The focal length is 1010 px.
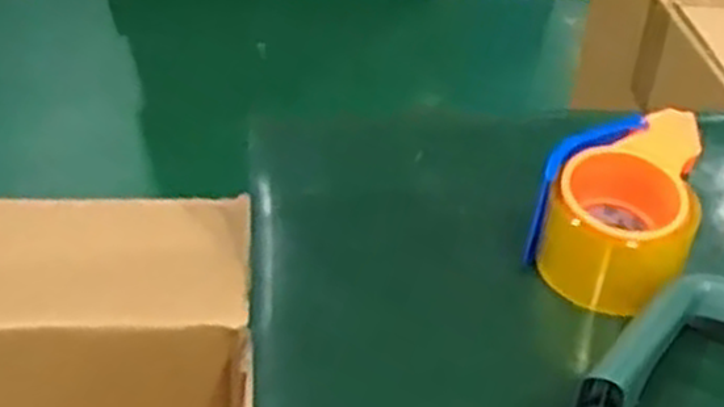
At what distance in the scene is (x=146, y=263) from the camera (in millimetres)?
664

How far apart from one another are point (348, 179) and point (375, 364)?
0.176 meters

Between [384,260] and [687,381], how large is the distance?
0.666 ft

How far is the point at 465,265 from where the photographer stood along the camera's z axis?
65.6cm

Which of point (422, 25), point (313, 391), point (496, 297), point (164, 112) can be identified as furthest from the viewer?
point (422, 25)

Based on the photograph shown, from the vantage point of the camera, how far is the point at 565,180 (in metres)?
0.617

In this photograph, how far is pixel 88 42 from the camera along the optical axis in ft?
6.784

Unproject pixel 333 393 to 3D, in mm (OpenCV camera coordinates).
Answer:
(-14, 104, 578)

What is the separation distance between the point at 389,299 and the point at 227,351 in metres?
0.099

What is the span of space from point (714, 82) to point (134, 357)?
0.545m

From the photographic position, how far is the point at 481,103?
2048 mm

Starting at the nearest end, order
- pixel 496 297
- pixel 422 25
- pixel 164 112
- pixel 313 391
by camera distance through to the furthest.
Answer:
pixel 313 391
pixel 496 297
pixel 164 112
pixel 422 25

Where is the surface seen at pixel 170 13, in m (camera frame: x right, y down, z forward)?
(-0.408, -0.410, 2.224)

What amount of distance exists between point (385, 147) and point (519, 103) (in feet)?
4.489

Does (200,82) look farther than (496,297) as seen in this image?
Yes

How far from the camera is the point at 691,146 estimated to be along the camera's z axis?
2.099 ft

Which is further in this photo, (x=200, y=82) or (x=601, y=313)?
(x=200, y=82)

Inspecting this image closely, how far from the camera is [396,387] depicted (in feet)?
1.906

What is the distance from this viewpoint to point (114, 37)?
2.116 m

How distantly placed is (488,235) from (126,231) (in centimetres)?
24.3

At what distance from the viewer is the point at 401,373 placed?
0.589 metres

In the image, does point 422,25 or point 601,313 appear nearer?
point 601,313

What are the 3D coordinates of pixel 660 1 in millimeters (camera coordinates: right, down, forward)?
(302, -205, 987)
